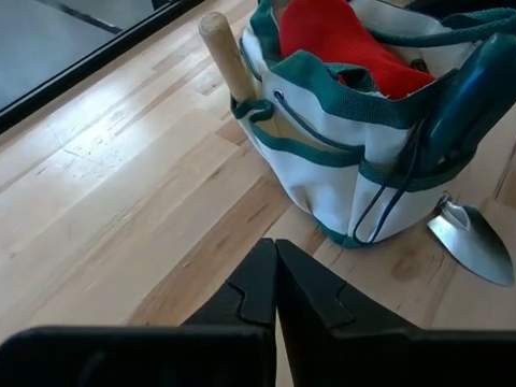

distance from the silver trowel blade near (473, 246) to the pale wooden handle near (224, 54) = 25 cm
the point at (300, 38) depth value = 23 cm
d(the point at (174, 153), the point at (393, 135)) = 25 cm
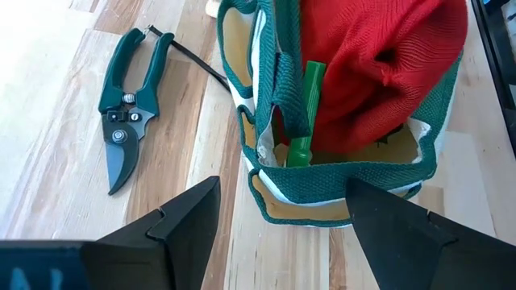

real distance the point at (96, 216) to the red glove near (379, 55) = 23 cm
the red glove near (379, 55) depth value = 12 cm
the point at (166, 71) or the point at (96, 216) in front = the point at (96, 216)
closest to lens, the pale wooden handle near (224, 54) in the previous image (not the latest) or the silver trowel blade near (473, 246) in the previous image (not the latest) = the pale wooden handle
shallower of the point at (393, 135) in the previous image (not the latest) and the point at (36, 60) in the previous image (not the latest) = the point at (393, 135) in the previous image (not the latest)
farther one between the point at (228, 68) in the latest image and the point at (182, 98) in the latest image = the point at (182, 98) in the latest image
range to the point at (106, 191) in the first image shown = 36 cm
